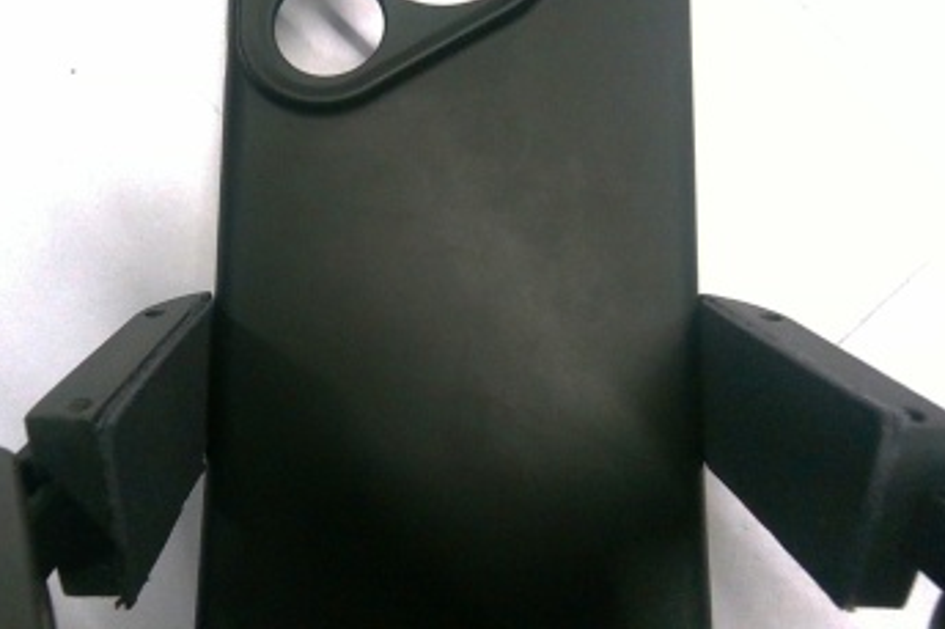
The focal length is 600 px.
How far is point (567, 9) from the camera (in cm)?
8.6
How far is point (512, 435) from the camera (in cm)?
8.1
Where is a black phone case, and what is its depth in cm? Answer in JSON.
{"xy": [454, 484], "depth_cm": 8.1}
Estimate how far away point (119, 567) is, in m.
0.062
